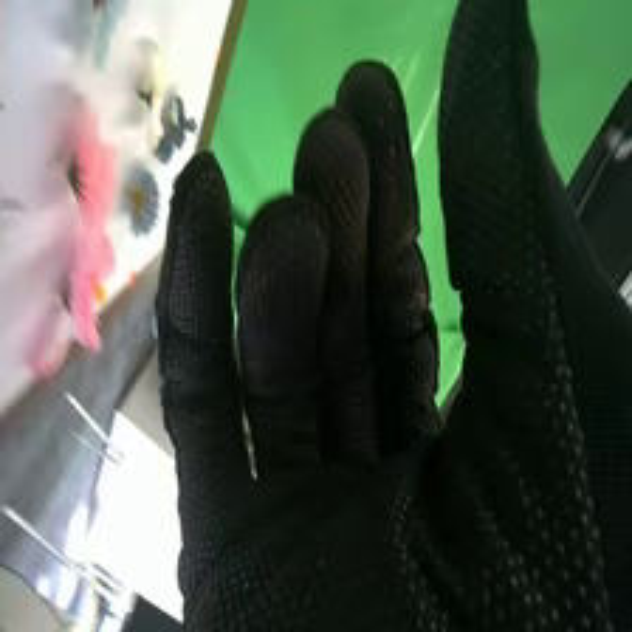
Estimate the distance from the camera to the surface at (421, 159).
1.205 m

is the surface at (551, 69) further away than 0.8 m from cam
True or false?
true

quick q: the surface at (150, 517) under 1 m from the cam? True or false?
false

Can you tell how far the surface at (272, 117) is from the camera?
1.179 m

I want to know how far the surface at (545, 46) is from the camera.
1.031 m

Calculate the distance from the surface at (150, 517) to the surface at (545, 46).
2.589 m

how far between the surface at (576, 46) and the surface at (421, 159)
0.514 m

